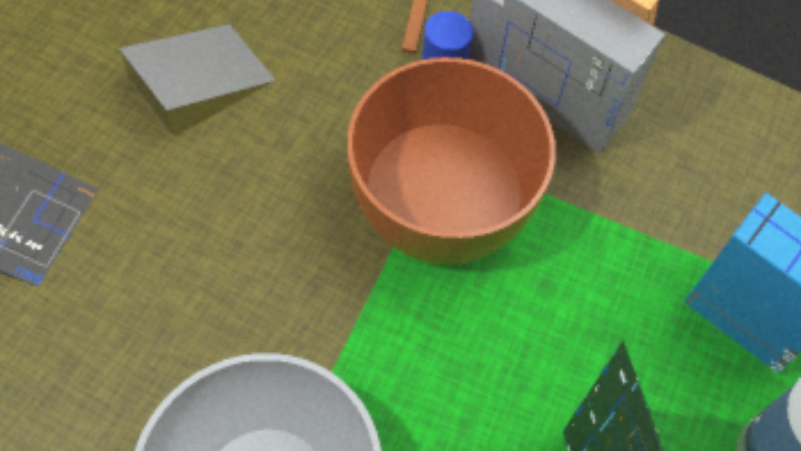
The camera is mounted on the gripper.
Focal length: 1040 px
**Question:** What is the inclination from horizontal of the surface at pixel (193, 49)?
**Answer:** 23 degrees

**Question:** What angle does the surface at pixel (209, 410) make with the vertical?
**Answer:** 32 degrees

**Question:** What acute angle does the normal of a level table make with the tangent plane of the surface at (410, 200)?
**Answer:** 90 degrees

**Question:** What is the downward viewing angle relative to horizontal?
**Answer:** 64 degrees

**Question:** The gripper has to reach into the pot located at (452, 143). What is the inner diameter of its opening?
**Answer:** 11.0 cm

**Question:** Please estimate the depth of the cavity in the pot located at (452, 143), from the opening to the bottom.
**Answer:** 5.5 cm

